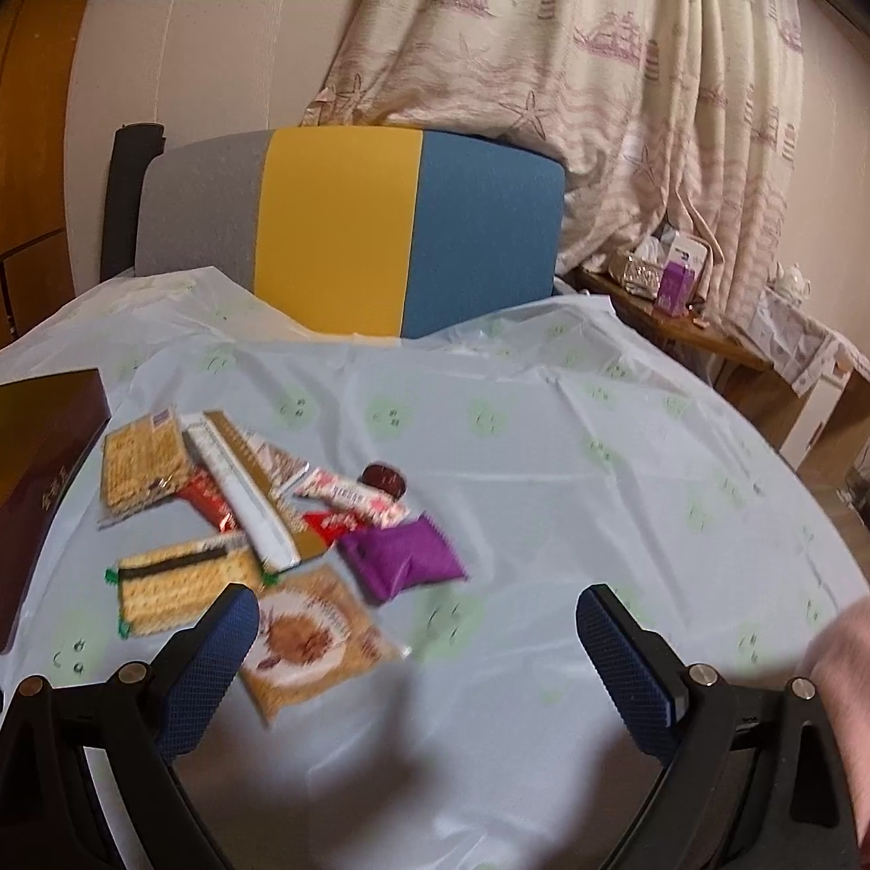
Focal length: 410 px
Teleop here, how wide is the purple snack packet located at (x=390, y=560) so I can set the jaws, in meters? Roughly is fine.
The width of the purple snack packet located at (x=390, y=560) is 0.04 m.
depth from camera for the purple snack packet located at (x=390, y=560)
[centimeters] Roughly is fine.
The distance from the camera to the purple snack packet located at (x=390, y=560) is 23 cm.
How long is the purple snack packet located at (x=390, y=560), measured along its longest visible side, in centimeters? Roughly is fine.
The span of the purple snack packet located at (x=390, y=560) along its longest direction is 6 cm.
